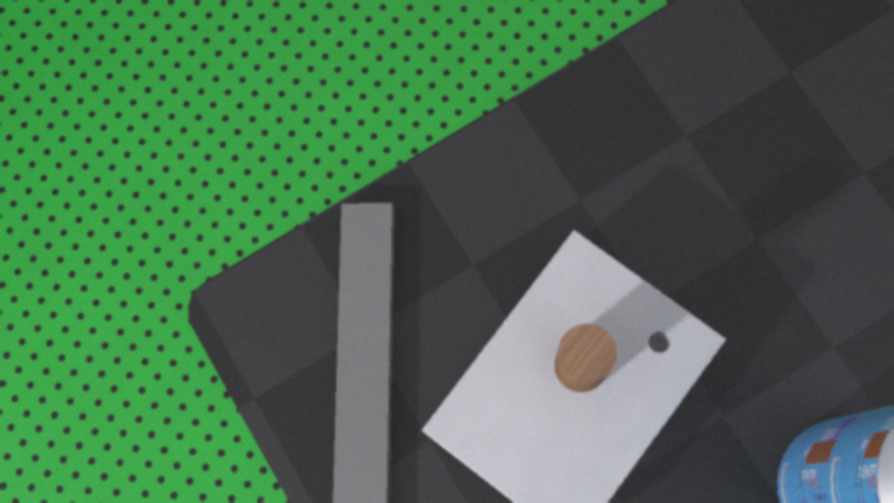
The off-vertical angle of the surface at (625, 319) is 90°.
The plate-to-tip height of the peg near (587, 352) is 1.7 inches.
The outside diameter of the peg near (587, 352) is 0.8 inches.
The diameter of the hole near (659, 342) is 0.3 inches.
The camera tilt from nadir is 13°.
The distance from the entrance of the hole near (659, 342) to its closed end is 0.5 inches.
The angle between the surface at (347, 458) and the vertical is 90°.
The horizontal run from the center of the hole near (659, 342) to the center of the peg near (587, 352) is 1.2 inches.
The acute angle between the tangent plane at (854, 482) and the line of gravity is 0°.
